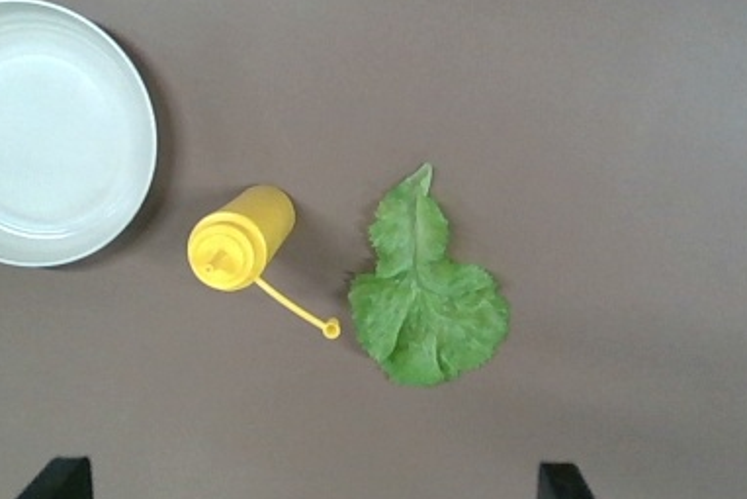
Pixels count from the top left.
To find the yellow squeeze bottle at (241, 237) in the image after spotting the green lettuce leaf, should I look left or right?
left
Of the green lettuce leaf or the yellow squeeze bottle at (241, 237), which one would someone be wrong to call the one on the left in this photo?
the green lettuce leaf
